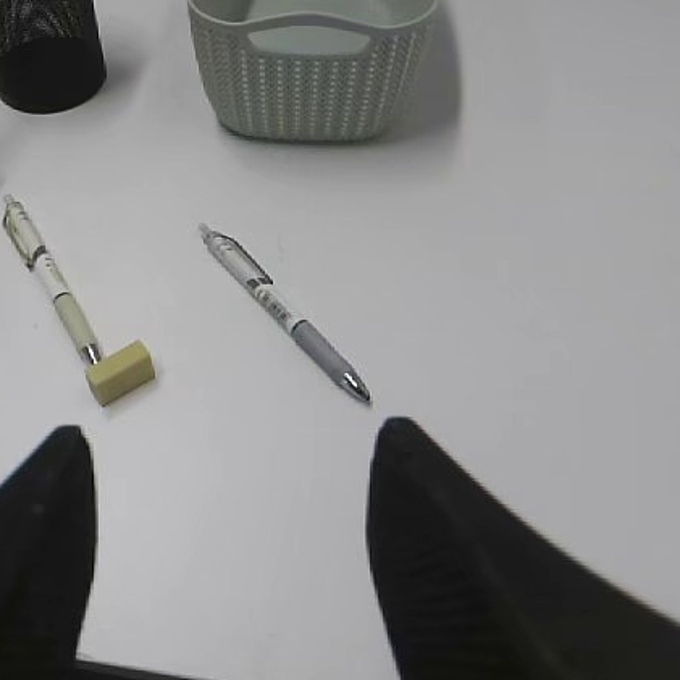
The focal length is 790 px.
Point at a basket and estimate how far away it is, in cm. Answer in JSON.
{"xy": [309, 46], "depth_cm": 44.6}
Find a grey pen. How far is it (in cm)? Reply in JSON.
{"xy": [226, 251], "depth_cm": 44.3}
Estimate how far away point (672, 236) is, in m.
0.449
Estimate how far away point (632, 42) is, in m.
0.556
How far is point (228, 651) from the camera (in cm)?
32.2
